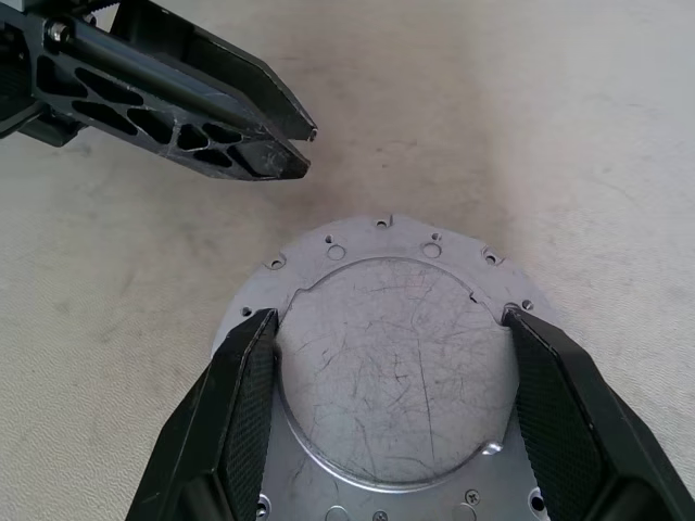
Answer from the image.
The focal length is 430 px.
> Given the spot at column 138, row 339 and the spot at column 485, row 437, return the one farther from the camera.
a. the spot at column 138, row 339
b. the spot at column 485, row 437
a. the spot at column 138, row 339
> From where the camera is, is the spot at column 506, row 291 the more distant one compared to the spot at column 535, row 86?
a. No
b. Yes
a. No
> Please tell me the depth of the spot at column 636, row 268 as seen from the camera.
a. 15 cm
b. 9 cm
a. 15 cm
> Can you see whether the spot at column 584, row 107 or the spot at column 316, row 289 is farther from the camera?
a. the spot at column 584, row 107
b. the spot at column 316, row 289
a. the spot at column 584, row 107
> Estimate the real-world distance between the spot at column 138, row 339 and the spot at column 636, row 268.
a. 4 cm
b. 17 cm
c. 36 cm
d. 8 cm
b. 17 cm
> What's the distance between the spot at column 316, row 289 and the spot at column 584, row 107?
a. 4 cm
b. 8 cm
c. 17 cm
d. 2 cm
c. 17 cm
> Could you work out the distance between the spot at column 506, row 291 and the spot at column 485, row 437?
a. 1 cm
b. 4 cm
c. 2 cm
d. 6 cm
b. 4 cm
